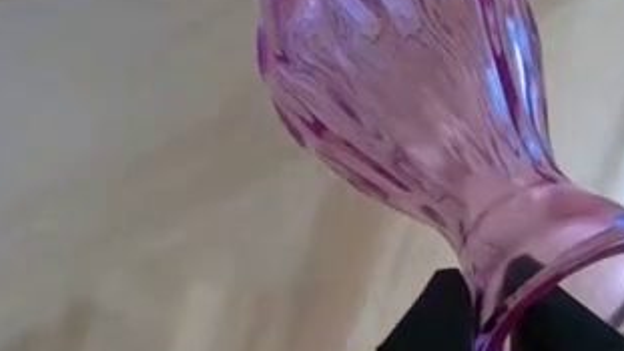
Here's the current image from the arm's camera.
Is pixel (35, 183) further away from the camera than the ribbed pink bulb vase at (410, 79)? Answer: Yes.
Which object has the greater depth, pixel (416, 131) or pixel (161, 219)? Answer: pixel (161, 219)
What distance is pixel (444, 217) from the camera at? Give it in metres. Answer: 0.117
How far off is pixel (546, 39) from whoever took this picture? Give it in metres. Answer: 0.275
Tell me how far into the scene pixel (23, 317) sits, measured from the camera. Give it in metres. Answer: 0.224
dist pixel (546, 39) to pixel (444, 217)? Give it in metres. Answer: 0.189
